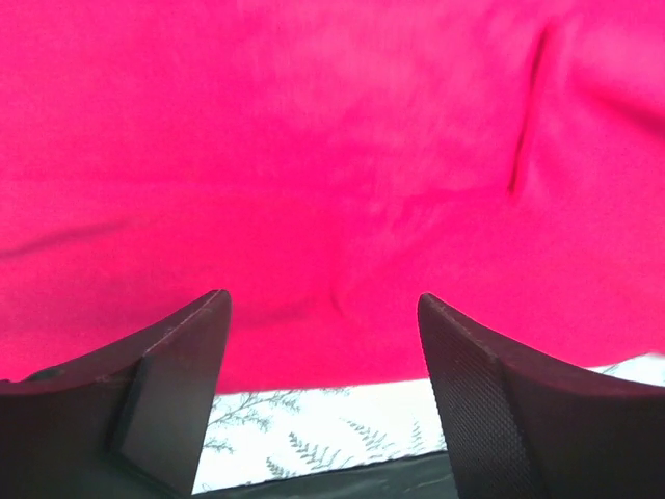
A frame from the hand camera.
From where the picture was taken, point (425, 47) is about twenty-one centimetres away.
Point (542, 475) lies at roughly seven centimetres from the camera.
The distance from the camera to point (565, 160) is twenty-four centimetres.
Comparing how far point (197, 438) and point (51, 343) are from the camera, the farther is point (51, 343).
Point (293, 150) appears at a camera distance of twenty-one centimetres.
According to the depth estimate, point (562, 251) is twenty-four centimetres from the camera.
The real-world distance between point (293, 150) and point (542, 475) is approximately seventeen centimetres.
